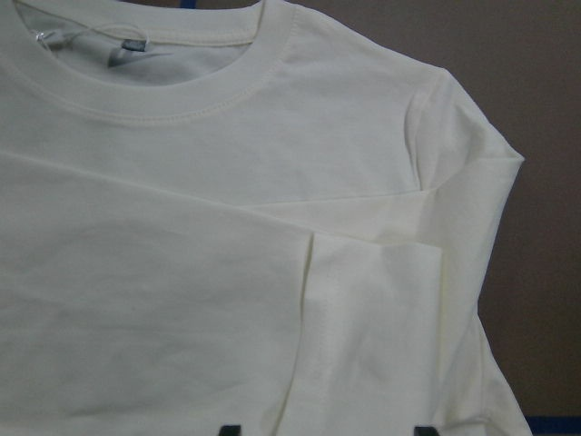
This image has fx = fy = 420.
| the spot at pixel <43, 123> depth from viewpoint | 23.8 cm. |
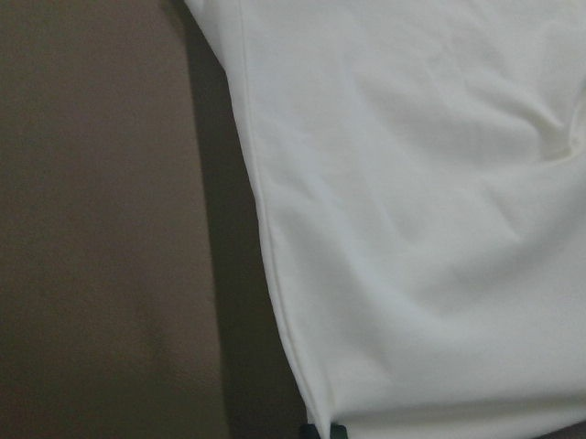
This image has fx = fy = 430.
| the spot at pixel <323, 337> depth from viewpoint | 17.8 cm. |
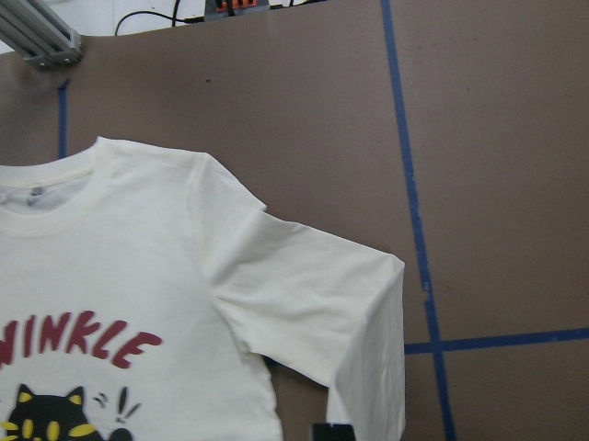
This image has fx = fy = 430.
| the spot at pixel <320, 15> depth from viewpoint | 50.0 cm. |
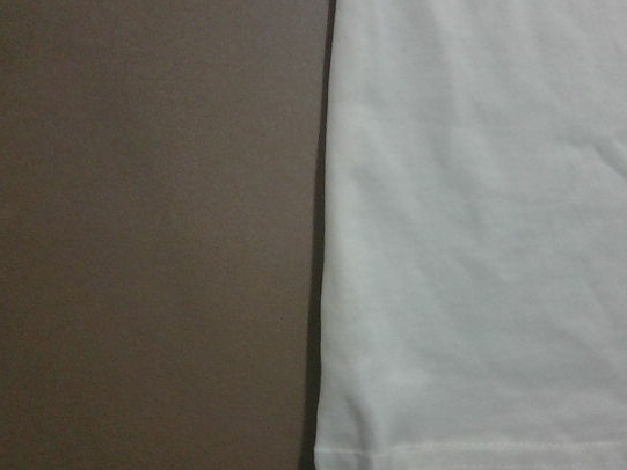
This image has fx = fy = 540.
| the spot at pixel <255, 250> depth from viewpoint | 15.3 cm. |
